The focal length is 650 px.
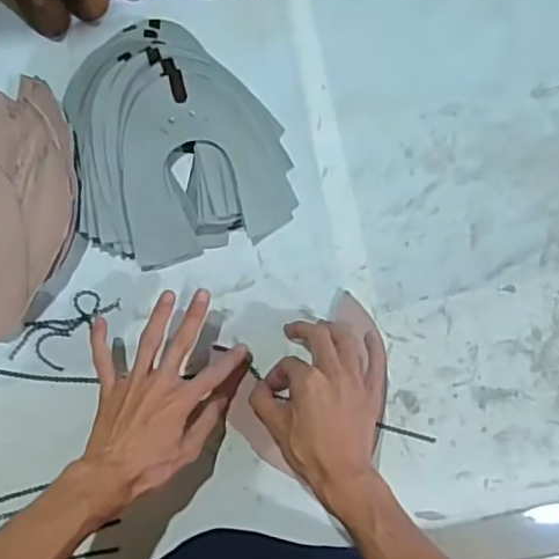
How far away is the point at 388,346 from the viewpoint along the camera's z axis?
2.109 feet

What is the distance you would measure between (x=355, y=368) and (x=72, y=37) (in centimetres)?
43.8

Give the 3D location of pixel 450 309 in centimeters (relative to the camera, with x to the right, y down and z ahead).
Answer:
(16.7, 3.0, 65.1)

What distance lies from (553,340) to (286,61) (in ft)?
1.267

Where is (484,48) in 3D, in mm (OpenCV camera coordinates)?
(210, -237, 691)

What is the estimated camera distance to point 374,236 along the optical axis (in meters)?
0.658

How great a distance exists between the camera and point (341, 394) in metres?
0.545

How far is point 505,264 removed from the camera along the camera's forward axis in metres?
0.658

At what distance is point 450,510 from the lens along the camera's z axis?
618 mm

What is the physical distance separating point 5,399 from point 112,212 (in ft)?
0.683

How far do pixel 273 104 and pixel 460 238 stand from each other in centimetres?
23.1

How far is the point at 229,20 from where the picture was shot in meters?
0.684

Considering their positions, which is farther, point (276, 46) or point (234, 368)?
point (276, 46)

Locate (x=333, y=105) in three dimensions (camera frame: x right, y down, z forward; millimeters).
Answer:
(55, -176, 677)

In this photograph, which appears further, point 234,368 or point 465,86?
point 465,86

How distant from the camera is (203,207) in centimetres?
62.1

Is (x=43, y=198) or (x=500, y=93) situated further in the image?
(x=500, y=93)

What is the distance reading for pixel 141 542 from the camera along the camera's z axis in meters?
0.600

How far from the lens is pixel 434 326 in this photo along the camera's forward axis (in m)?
0.648

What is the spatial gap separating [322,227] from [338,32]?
0.205 metres

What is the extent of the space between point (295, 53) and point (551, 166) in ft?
0.925
